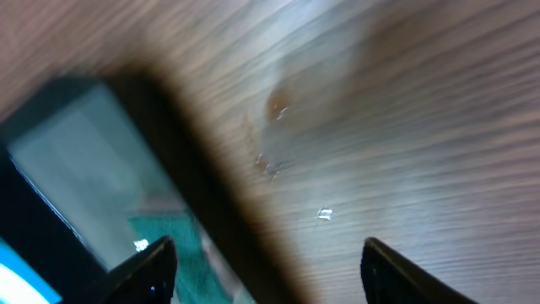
What's the depth to pixel <380, 258>?
79 mm
Which is nearer to the camera, would you say: pixel <73, 260> or pixel <255, 161>?
Pixel <255, 161>
what depth is pixel <363, 147> at
150 mm
Please compare pixel <314, 213> and pixel <399, 131> and say which is nearer to the camera.
Pixel <399, 131>
Pixel <305, 24> is how far from the camera?
130 mm
Report the point-to-point distance between pixel <73, 260> and pixel <255, 161>.
209 mm
